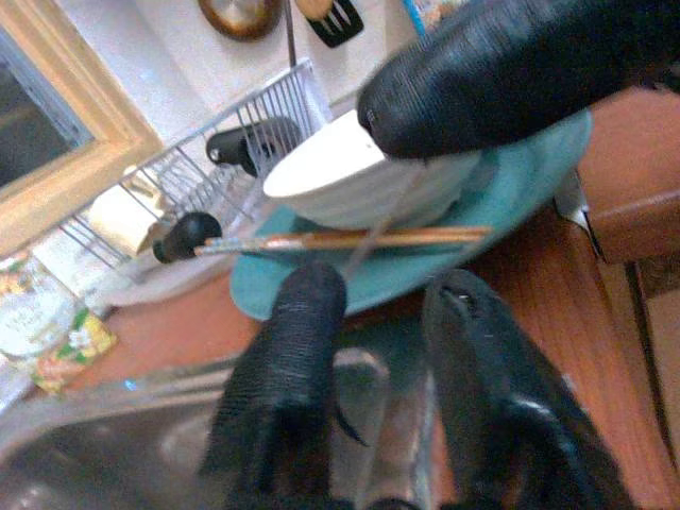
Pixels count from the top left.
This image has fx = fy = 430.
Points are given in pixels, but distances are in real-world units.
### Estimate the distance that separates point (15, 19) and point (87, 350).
The distance is about 21.2 in.

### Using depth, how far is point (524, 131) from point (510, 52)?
Close to 0.7 in.

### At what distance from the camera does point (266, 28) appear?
Estimated at 28.4 in.

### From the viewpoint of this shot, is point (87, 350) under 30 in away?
Yes

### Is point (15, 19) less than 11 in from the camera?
No

